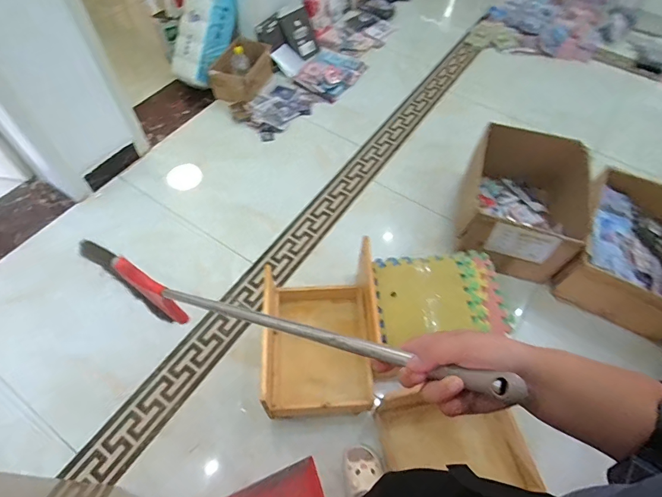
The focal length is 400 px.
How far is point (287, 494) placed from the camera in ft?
3.202

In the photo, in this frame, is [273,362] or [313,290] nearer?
[273,362]

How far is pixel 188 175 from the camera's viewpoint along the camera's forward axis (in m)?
1.850

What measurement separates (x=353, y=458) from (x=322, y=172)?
1.271 meters

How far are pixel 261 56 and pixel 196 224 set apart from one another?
98.7 centimetres

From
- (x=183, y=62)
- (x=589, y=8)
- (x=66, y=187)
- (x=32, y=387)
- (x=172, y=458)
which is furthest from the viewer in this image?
(x=589, y=8)

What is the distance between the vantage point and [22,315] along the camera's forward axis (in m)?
1.375

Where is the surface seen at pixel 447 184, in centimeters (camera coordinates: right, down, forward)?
(50.3, -27.6, 171.5)

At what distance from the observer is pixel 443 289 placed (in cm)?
125.8

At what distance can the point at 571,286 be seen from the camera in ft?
4.654

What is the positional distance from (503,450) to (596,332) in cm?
67.4

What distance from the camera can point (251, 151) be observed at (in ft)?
6.257

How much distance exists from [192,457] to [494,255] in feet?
3.959

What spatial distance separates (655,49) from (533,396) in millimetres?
2571

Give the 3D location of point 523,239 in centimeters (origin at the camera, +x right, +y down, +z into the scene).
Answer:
(65.4, -2.9, 134.5)

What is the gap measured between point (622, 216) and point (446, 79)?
1.069 metres

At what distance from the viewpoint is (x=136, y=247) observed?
60.72 inches

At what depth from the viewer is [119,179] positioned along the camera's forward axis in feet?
5.537

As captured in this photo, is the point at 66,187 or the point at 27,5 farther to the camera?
the point at 66,187

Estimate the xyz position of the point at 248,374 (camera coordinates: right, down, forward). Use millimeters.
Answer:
(-260, 396, 1244)

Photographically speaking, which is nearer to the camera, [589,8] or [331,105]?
[331,105]

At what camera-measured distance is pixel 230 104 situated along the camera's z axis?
1.943m

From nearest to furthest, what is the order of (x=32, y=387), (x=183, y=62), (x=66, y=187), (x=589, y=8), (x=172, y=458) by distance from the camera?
(x=172, y=458) < (x=32, y=387) < (x=66, y=187) < (x=183, y=62) < (x=589, y=8)
